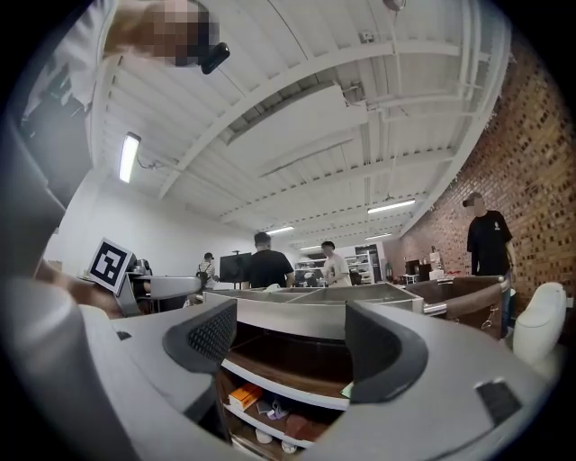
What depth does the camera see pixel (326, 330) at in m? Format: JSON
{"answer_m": 0.26}
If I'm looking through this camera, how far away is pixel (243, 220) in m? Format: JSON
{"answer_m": 4.19}
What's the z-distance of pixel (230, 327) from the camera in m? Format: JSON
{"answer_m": 0.08}
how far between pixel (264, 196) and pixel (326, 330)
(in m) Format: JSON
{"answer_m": 3.11}
